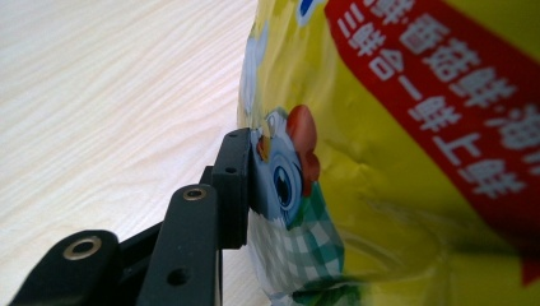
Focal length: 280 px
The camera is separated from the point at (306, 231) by 3 inches.
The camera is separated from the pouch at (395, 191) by 2 inches.
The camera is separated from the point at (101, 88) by 9 inches.
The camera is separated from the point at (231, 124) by 8 inches.
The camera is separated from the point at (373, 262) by 2 inches.
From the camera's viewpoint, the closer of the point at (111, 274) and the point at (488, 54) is the point at (488, 54).
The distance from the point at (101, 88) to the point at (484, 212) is 11 inches.
